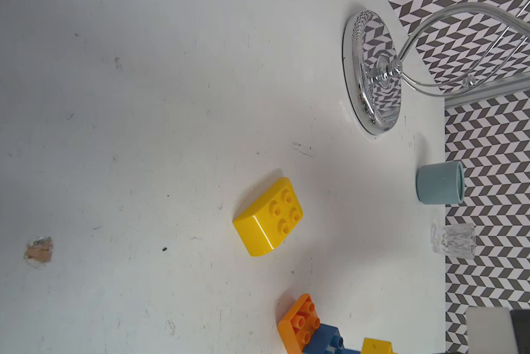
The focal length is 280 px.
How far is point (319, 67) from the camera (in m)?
0.318
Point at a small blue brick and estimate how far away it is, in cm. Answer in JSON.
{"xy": [322, 352], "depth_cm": 23.7}
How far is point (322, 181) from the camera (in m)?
0.312
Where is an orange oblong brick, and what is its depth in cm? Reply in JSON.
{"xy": [299, 323], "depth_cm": 24.4}
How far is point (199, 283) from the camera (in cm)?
19.2
